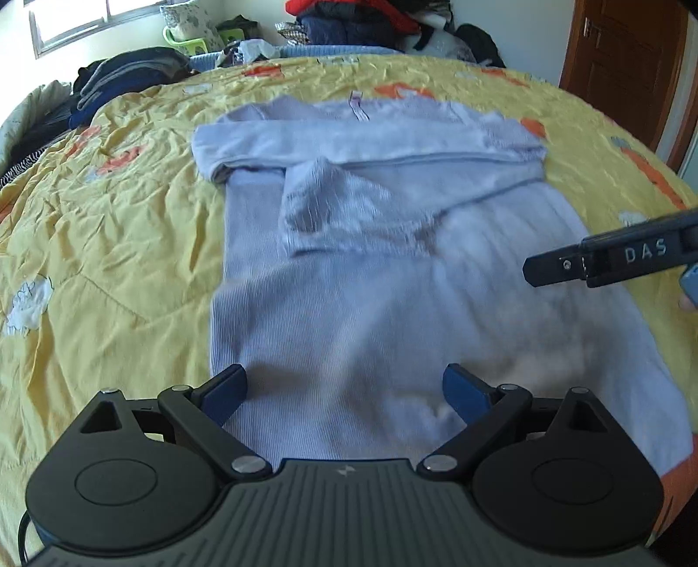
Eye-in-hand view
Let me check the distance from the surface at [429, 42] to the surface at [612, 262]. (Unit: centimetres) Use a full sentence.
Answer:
Going straight from the surface at [429, 42] to the surface at [612, 262] covers 185.9cm.
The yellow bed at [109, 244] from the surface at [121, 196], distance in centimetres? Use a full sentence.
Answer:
The estimated distance from the surface at [121, 196] to the yellow bed at [109, 244] is 7.8cm.
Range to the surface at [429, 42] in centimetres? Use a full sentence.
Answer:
Along the camera's viewing axis, the surface at [429, 42] is 136.2cm out.
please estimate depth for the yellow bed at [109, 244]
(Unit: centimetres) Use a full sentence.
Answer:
Measured from the camera, the yellow bed at [109, 244] is 21.3cm away.
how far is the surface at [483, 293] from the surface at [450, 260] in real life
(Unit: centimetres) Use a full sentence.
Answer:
distance from the surface at [450, 260] to the surface at [483, 293] is roughly 2.9cm
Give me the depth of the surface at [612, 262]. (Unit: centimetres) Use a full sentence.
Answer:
As far as I can tell, the surface at [612, 262] is 11.9cm from the camera.
